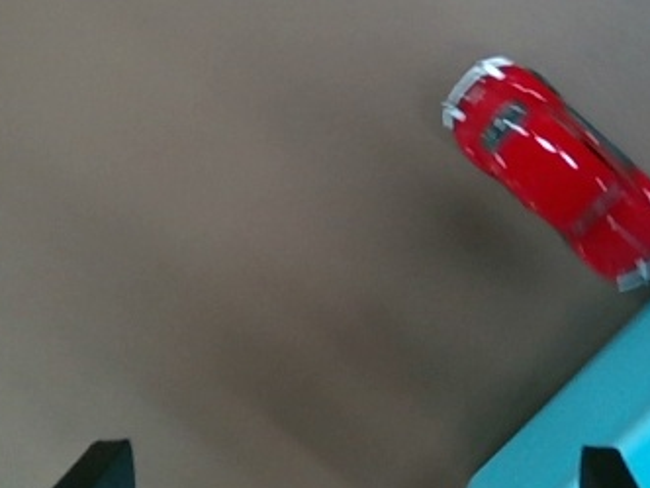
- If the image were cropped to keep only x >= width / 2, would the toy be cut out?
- No
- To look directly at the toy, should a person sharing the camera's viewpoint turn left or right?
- Right
